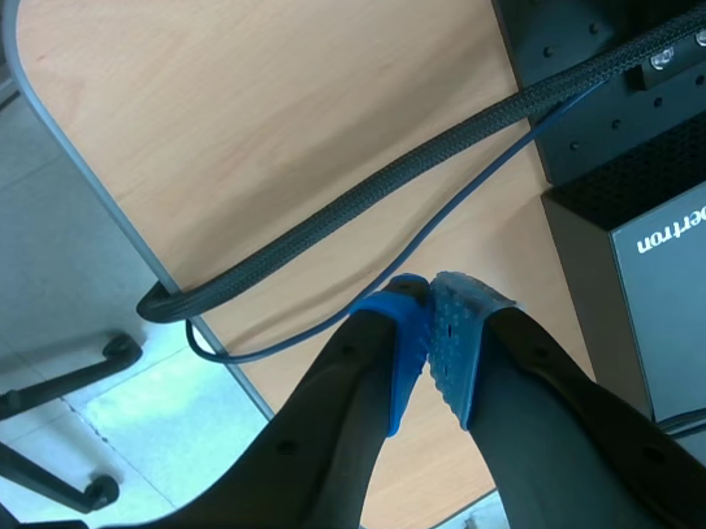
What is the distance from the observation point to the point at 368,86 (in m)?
0.294

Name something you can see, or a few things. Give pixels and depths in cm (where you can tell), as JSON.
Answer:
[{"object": "black box", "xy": [691, 282], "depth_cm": 27.9}, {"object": "thick black braided cable", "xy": [392, 183]}, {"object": "wooden desktop", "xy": [289, 86], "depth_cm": 28.9}]

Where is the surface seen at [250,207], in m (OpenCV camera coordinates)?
(-0.061, -0.034, 0.312)

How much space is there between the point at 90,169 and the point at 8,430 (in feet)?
3.888

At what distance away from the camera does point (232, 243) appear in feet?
1.047

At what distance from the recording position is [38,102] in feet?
0.910

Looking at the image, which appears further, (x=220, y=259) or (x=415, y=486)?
(x=415, y=486)

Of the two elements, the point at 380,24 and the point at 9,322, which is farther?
the point at 9,322

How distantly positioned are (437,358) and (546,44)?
0.784ft

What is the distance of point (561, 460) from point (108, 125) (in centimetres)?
28.6

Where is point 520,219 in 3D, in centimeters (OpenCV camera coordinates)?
(11.3, -3.1, 33.9)

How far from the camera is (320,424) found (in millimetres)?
74

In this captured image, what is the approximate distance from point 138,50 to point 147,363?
103.3 centimetres

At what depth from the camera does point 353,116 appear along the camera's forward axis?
299mm

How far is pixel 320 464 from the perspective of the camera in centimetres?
6.6

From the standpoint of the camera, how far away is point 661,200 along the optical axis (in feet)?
0.860

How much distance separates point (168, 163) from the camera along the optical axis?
0.973 ft

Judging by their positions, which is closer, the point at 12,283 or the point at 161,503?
the point at 12,283
